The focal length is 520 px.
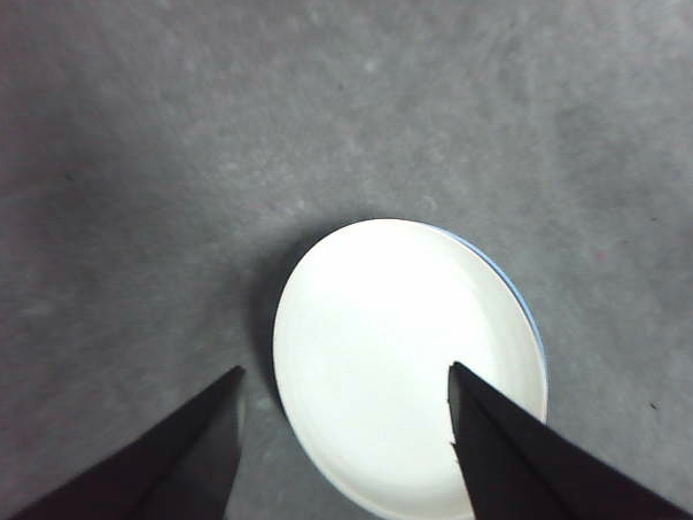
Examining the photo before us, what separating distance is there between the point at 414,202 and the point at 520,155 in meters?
0.13

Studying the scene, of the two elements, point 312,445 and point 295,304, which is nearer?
point 312,445

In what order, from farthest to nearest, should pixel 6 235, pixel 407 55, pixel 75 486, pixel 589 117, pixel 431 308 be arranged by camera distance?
pixel 589 117 → pixel 407 55 → pixel 431 308 → pixel 6 235 → pixel 75 486

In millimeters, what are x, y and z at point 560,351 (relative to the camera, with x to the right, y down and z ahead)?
(172, 74, 421)

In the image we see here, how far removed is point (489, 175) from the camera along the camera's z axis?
465 millimetres

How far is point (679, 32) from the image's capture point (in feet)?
2.12

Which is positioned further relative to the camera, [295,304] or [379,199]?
[379,199]

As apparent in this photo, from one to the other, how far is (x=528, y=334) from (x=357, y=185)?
0.571 ft

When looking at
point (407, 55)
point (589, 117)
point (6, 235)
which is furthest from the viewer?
point (589, 117)

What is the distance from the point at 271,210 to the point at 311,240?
0.04 m

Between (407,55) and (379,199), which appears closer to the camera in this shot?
(379,199)

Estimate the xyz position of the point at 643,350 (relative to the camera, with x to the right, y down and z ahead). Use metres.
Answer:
(0.253, 0.077, 0.446)

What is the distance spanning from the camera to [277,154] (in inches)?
16.00

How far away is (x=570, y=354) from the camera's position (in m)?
0.42

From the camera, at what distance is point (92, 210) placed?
0.35 metres

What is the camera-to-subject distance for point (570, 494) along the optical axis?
71mm

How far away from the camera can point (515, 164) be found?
0.48m

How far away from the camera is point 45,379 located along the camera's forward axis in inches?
12.00

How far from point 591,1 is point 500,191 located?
0.32 meters

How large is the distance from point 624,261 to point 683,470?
0.18 m

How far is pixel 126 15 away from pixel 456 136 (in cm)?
28.8

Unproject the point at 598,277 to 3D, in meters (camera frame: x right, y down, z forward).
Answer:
(0.222, 0.015, 0.461)

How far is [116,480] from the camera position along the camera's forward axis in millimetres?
77
